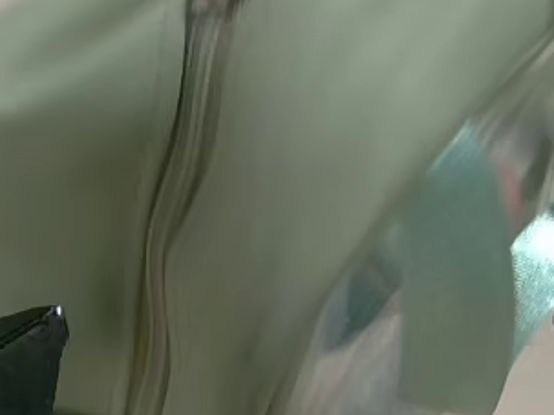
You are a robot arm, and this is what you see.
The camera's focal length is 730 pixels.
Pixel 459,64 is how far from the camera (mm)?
Estimated at 104 millimeters.

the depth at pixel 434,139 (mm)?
Roughly 99 millimeters.

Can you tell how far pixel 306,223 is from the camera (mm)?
I'd say 97 millimeters.

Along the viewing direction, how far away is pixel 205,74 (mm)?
Its depth is about 101 millimeters.

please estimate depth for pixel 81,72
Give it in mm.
I'd estimate 102 millimeters.

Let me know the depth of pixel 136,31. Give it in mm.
Close to 102 millimeters.

